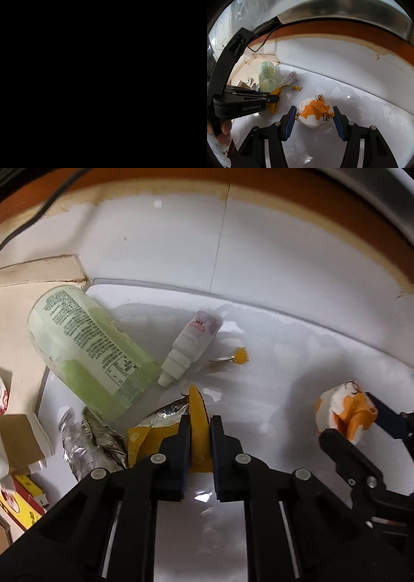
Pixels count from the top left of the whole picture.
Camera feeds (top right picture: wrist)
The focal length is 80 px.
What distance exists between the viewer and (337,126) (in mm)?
87

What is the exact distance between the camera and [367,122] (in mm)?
139

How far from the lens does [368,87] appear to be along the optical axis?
0.181 metres

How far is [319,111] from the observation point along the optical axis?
0.103 m

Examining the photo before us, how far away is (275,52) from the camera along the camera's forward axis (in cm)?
27.6

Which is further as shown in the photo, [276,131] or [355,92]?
[355,92]

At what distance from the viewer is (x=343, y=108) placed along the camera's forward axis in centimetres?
17.0

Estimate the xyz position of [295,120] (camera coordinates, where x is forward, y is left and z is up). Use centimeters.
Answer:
(16.7, 4.1, -7.3)

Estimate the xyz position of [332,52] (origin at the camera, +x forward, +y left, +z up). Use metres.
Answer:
(0.165, -0.043, 0.082)

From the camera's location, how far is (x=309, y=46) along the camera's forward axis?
0.600ft

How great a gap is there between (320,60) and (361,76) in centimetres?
11.5

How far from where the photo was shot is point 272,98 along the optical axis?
0.153m

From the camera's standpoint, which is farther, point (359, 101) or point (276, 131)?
point (359, 101)

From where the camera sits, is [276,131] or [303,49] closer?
[276,131]

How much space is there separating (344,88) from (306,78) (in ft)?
0.373

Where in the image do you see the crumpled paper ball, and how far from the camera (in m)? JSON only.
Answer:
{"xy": [315, 113], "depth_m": 0.102}

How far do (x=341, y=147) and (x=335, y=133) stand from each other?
35 millimetres

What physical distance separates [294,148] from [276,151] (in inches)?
4.56
